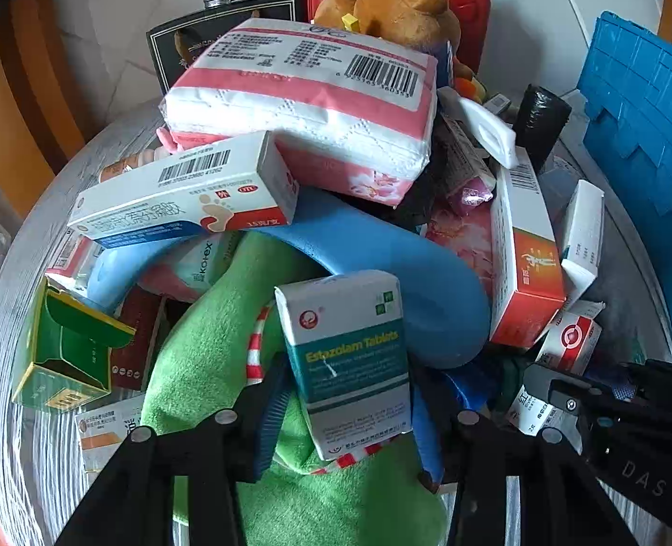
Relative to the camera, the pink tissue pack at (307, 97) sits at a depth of 4.1 in.
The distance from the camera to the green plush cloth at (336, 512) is 3.5 in.
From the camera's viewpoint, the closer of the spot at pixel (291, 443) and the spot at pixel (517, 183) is the spot at pixel (291, 443).
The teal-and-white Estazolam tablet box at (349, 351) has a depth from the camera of 3.7 in.
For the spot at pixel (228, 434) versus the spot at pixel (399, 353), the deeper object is the spot at pixel (399, 353).
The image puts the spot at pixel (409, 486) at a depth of 4.0 in.
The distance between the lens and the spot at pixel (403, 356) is 4.0 in.
